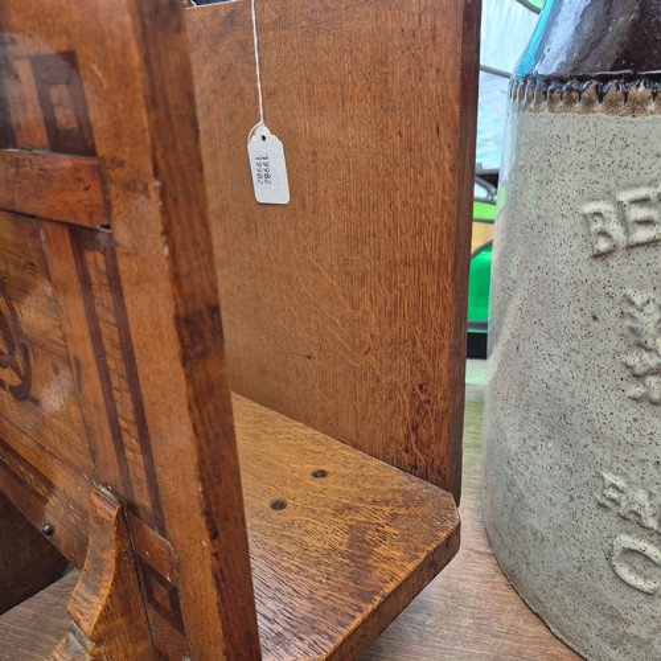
(1) How long would a straight line from the paper price tag at pixel (267,167) to point (518,540) be? Round it.
Solution: 0.19 metres
(2) Is point (444,172) at a shallower depth than the paper price tag? Yes or no?
Solution: yes
(3) Which has the lower depth value, point (599,194) or point (518,540)?
Solution: point (599,194)
(4) depth of point (152,176)
Round it.
Solution: 0.27 metres
(5) Between point (444,172) and point (152,176), how far is it? Round it.
Solution: 0.14 metres
